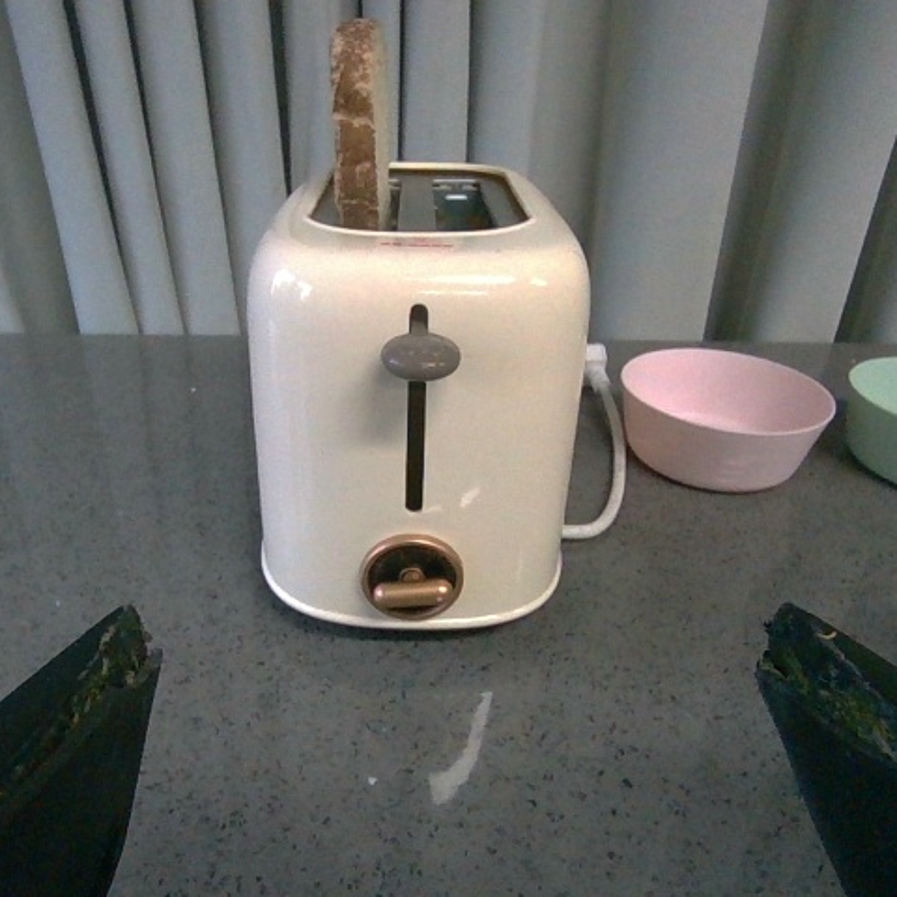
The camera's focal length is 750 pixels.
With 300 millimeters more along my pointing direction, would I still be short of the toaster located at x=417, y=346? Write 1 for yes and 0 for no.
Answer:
0
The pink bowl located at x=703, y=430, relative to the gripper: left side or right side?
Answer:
right
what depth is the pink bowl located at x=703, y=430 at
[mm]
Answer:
394
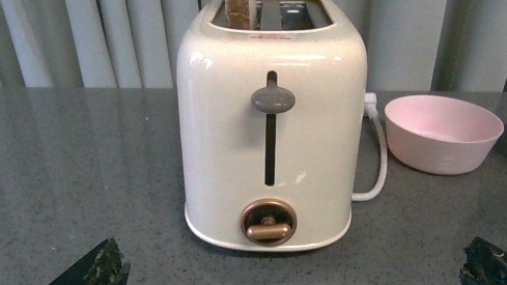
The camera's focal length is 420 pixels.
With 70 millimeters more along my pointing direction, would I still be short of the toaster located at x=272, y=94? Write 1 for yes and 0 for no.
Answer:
1
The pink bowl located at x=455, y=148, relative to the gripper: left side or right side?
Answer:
right
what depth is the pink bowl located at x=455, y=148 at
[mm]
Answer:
391
